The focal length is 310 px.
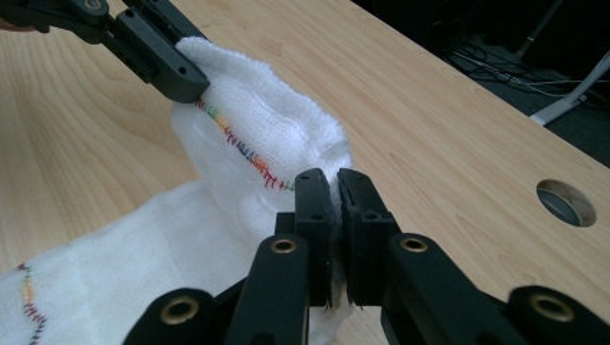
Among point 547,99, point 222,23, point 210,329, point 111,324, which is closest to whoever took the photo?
point 210,329

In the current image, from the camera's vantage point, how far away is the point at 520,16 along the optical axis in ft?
5.605

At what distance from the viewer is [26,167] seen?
8.83 inches

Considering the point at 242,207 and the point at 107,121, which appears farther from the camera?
the point at 107,121

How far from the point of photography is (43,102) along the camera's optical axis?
10.43 inches

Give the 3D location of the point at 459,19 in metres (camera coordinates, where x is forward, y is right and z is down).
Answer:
(1.563, 0.781, -0.770)

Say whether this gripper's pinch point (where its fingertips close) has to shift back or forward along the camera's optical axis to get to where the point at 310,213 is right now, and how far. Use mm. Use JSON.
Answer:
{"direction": "back", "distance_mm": 37}

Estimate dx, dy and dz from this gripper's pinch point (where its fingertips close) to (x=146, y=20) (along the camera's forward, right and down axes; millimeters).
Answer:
(12, -72, -67)

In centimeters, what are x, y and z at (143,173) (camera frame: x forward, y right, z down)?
(23.4, -12.1, 0.1)

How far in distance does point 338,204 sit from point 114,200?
190 mm

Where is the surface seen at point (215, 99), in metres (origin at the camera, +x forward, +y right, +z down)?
(0.120, -0.034, -0.028)

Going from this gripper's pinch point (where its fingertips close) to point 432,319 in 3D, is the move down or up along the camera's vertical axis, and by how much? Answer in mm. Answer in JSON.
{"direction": "down", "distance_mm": 17}

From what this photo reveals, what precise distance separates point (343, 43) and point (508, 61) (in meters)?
1.827

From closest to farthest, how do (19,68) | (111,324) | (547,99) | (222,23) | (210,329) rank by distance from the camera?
(210,329), (111,324), (19,68), (222,23), (547,99)

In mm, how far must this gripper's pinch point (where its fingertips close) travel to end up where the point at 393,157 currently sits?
181

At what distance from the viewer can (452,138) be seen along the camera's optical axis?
0.305 m

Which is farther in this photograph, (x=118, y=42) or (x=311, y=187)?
(x=118, y=42)

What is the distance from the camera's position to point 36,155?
0.757 ft

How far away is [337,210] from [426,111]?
0.273m

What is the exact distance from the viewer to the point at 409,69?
14.69 inches

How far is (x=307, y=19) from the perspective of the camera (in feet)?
1.368

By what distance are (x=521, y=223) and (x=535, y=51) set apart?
194.9 cm

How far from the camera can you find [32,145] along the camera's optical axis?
23.6 centimetres

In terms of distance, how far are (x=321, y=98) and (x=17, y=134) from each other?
0.837 feet

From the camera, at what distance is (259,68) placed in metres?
0.109

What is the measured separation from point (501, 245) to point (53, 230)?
0.313 m
